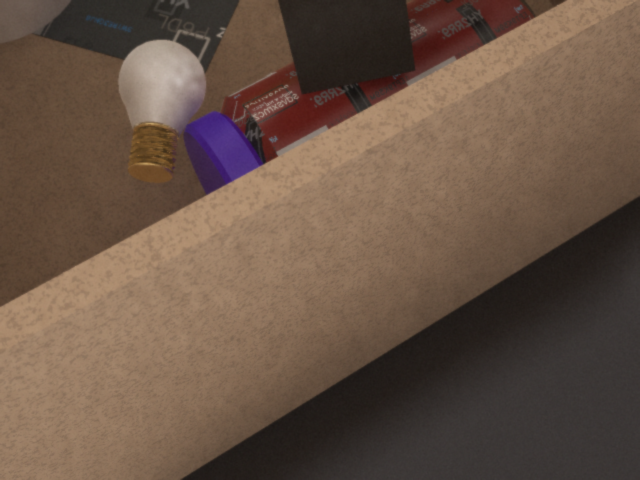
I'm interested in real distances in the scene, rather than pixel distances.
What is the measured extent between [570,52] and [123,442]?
16.2 centimetres

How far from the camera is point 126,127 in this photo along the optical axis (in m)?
0.390

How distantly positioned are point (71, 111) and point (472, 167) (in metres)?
0.220

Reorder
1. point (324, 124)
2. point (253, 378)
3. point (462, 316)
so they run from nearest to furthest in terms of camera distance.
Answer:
point (253, 378), point (324, 124), point (462, 316)

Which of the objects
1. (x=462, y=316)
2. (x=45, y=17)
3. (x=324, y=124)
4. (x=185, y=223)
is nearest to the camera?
(x=185, y=223)

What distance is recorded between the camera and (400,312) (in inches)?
12.35

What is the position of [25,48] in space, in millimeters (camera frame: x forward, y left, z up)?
(408, 135, 87)

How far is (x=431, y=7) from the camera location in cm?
33.9

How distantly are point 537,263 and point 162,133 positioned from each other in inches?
6.28

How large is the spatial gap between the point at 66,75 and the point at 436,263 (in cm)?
20.5

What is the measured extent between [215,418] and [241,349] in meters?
0.050

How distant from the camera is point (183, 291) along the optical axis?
19.7cm

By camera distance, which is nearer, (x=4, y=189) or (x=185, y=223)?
(x=185, y=223)

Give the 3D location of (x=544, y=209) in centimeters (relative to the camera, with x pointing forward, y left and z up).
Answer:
(31.1, -7.8, 1.1)

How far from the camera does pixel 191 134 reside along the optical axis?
12.74 inches

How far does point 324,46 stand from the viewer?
304 millimetres

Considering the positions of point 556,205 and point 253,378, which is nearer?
point 253,378

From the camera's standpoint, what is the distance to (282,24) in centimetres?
41.3

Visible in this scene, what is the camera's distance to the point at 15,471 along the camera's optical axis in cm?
22.8

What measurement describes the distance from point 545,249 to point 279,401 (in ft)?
0.412

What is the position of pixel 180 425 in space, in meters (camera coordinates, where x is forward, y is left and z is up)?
(0.276, 0.043, -0.057)

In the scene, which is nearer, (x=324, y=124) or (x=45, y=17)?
(x=324, y=124)

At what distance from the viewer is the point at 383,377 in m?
0.345
